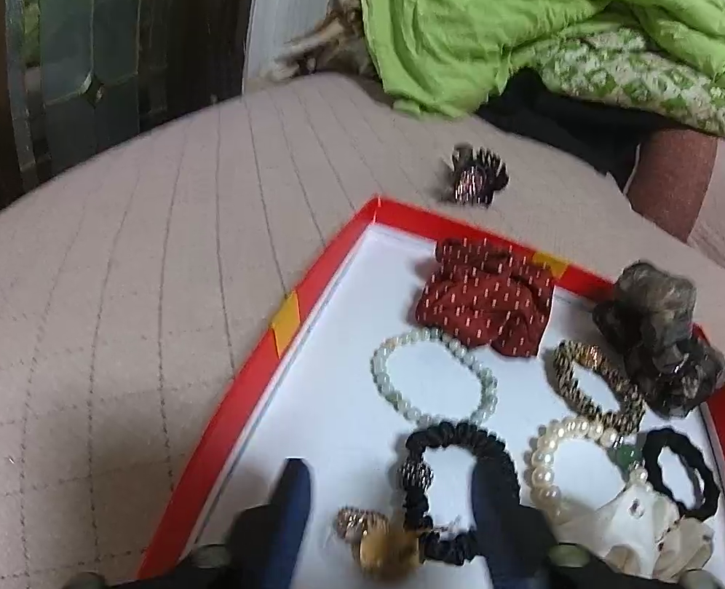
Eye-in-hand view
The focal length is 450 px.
between the spot at pixel 282,137 and the pink quilted bed at 31,341 which is further from camera
Answer in a sentence.
Answer:
Looking at the spot at pixel 282,137 and the pink quilted bed at 31,341, the one further back is the spot at pixel 282,137.
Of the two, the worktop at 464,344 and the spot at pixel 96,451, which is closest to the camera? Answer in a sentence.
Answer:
I can't see the worktop here.
